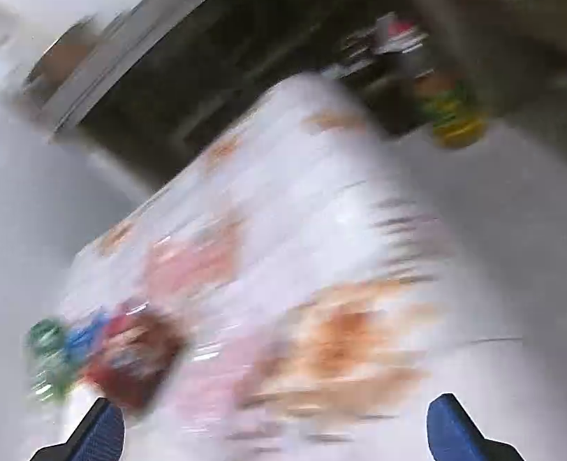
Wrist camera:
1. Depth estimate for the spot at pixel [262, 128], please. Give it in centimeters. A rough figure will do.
roughly 57 centimeters
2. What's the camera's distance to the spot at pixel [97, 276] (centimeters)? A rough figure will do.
roughly 64 centimeters
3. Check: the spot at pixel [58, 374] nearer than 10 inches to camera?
nope
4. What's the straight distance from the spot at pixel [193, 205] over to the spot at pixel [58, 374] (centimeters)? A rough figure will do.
roughly 27 centimeters
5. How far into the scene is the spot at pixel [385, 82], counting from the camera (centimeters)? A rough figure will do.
roughly 107 centimeters
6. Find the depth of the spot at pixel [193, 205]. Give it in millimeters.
roughly 548 millimeters
